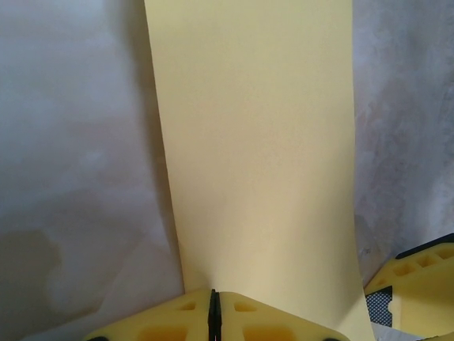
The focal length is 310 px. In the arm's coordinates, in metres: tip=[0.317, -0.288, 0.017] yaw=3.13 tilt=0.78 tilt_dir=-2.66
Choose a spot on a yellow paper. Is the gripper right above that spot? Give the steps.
Yellow paper: pixel (254, 73)
Going straight down, the gripper lands at: (210, 303)
Offset right in the image ≈ 0.015 m
Offset up in the image ≈ 0.070 m
Image right, in the arm's axes = (cos(yaw), sin(yaw)) = (cos(3.13), sin(3.13)) = (-1.000, 0.012)
Image up, in the arm's axes = (-sin(yaw), cos(yaw)) = (-0.012, -1.000)
Move = offset right × image right + offset up × image up = 0.015 × (-1.000, 0.012) + 0.070 × (-0.012, -1.000) = (-0.016, -0.070) m
New position = tip + move = (0.317, -0.288) + (-0.016, -0.070) = (0.301, -0.358) m
Length of the move = √((-0.016)² + (-0.070)²) = 0.072 m
Lined up (within 0.02 m)? 0.072 ≥ 0.02, so no
